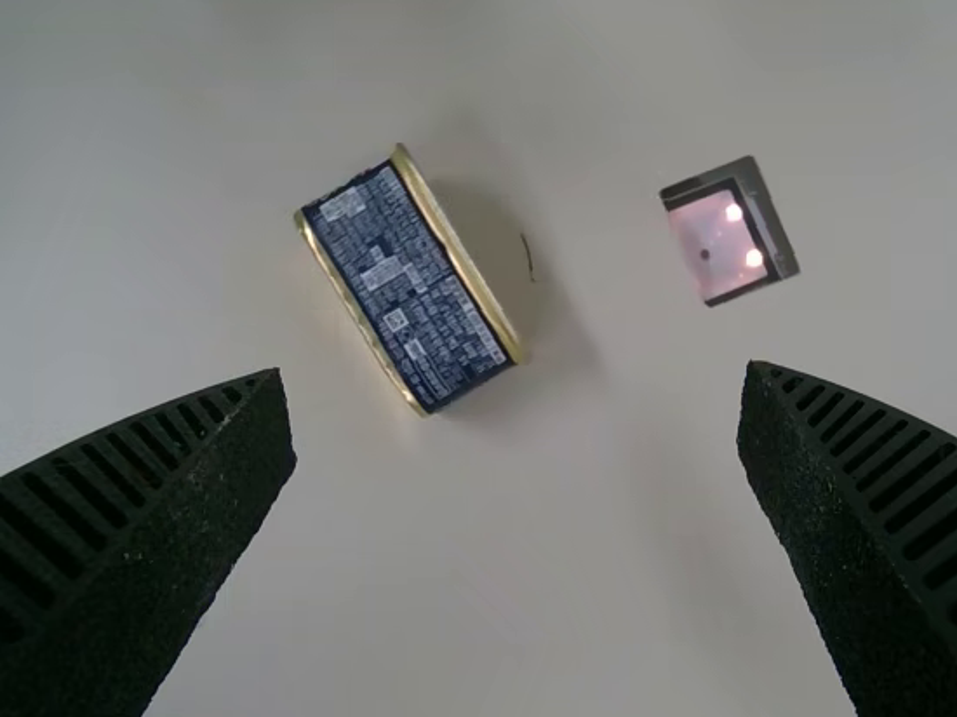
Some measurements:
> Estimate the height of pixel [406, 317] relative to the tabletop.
5.4 cm
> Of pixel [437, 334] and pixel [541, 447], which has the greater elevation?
pixel [437, 334]
